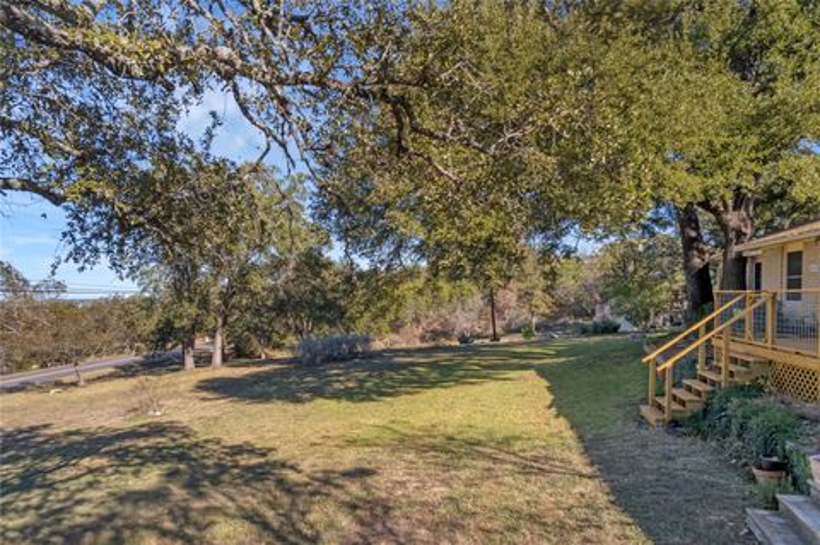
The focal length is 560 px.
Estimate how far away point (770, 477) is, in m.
5.37
